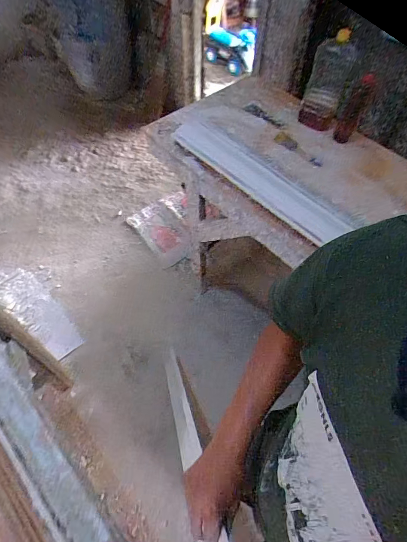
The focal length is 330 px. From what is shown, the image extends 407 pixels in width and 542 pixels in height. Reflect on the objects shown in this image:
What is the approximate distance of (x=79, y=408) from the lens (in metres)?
1.442

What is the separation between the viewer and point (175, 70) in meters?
2.045

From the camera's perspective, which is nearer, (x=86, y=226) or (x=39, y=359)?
(x=39, y=359)

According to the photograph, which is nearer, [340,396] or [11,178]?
[340,396]

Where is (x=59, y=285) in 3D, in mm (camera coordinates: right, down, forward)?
(-753, 75, 1739)

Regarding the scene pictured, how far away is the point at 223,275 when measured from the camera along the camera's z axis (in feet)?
5.434

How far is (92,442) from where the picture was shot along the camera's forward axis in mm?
1396

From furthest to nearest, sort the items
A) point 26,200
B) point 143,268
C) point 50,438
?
point 26,200 > point 143,268 > point 50,438

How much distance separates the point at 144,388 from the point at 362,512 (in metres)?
1.375

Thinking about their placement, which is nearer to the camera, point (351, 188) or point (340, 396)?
point (340, 396)

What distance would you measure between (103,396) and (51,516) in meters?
0.937

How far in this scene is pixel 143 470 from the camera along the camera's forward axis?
1.367m

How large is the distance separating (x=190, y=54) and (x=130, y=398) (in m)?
1.863

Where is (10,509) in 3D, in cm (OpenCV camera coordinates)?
(-32.8, 40.5, 56.4)

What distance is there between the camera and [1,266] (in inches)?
70.44

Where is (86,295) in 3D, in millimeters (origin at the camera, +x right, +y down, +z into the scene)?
(-601, 127, 1716)

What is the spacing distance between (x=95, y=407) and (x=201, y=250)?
829 mm

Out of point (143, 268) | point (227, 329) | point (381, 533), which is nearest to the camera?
point (381, 533)

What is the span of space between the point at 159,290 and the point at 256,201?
94.1cm

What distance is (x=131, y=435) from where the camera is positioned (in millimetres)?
1437

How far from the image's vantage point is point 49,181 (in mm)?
2177

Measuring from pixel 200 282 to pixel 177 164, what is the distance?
2.301 feet

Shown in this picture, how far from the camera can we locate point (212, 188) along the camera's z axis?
1076mm
